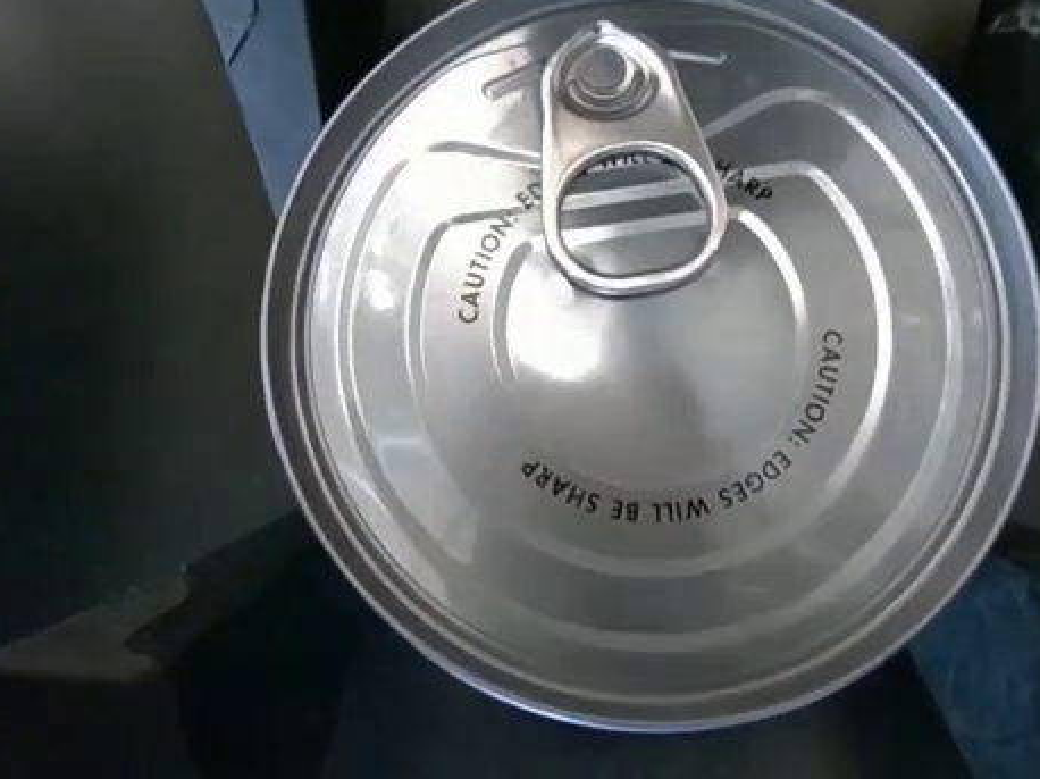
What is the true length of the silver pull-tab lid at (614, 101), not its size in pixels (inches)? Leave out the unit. 1.2
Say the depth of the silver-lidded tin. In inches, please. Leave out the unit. 3.3
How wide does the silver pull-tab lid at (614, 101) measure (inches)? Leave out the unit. 0.7
